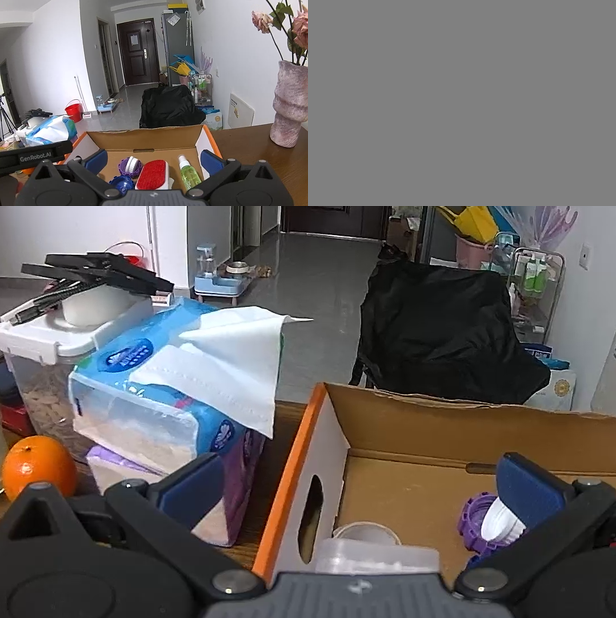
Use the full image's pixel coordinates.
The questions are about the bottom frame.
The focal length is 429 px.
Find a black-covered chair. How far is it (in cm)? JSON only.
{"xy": [444, 331], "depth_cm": 137.3}
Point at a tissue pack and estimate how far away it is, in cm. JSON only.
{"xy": [174, 382], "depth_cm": 22.7}
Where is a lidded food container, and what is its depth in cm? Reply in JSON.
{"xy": [56, 358], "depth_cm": 24.0}
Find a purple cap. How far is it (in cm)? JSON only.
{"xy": [473, 514], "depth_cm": 28.4}
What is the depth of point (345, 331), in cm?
243.7
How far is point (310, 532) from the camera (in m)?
0.245
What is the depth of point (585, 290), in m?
1.534
